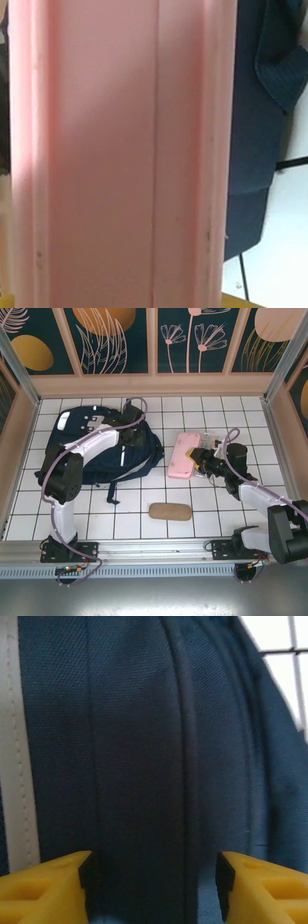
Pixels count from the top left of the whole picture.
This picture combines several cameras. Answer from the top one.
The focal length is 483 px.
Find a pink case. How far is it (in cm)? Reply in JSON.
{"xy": [120, 126], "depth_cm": 6.0}
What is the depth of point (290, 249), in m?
0.255
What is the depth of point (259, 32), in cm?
22.6
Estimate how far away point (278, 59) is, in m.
0.227
